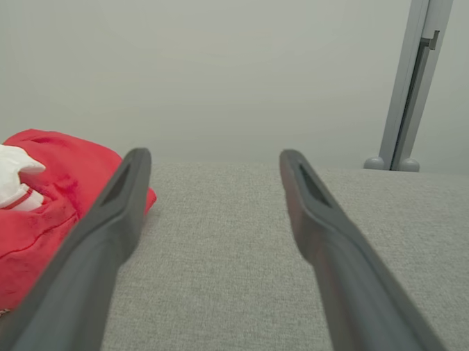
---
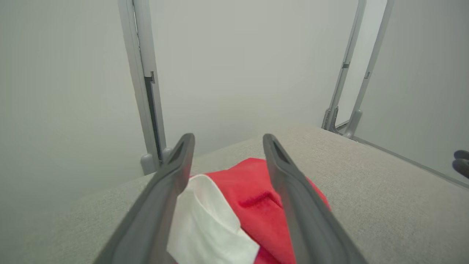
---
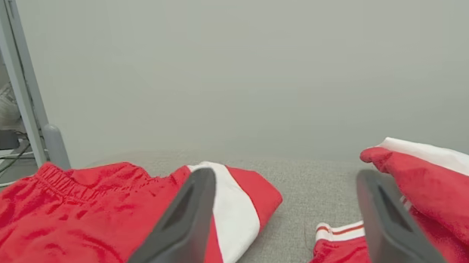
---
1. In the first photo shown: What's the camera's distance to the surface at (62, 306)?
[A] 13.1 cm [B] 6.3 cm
B
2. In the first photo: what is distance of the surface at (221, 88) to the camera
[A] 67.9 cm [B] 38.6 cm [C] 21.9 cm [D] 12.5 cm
A
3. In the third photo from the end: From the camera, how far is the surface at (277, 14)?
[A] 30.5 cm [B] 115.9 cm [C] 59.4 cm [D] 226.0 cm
C
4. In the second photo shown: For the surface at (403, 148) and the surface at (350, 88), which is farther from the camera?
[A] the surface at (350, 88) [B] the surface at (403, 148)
A
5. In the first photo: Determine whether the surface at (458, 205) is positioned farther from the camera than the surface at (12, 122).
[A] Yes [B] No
B
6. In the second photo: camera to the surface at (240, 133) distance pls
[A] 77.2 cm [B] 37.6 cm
A
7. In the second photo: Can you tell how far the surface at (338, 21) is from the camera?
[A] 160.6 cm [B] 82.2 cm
B
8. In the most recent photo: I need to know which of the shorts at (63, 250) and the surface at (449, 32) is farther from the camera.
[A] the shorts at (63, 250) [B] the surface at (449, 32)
B
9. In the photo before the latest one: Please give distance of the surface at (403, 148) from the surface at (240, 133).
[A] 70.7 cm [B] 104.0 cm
A
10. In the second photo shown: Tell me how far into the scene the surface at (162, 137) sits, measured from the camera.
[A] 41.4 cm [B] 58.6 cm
B
